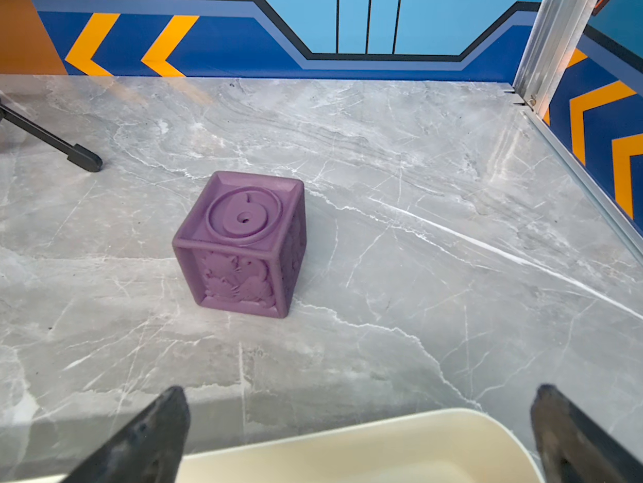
| required lateral move for the purple cube | Left |
| axial distance tip to the purple cube | 8.6 cm |
